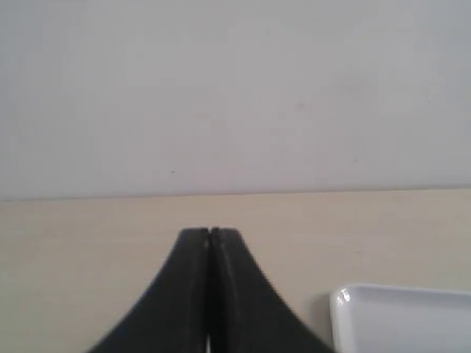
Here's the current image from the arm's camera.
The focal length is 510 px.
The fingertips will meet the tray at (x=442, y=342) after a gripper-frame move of 192 mm to the right, 246 mm down and 244 mm forward.
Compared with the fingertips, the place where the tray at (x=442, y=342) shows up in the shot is lower.
